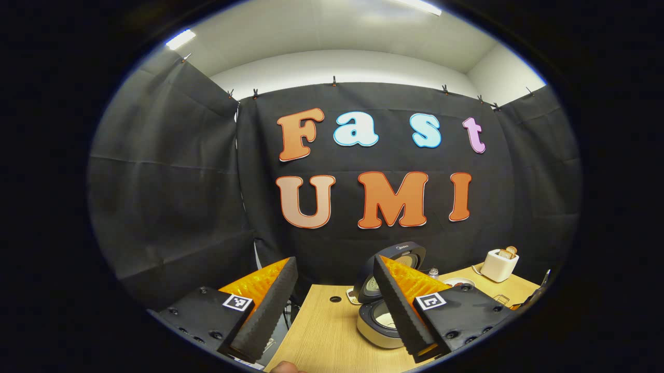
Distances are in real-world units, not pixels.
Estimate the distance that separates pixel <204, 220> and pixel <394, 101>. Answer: 1.172 m
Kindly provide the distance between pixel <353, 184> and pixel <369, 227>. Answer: 0.253 m
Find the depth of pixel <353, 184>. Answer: 0.775 m
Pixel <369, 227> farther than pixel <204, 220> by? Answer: 0.215 m
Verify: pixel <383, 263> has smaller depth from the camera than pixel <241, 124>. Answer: yep
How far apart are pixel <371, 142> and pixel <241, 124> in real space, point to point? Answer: 0.796 m
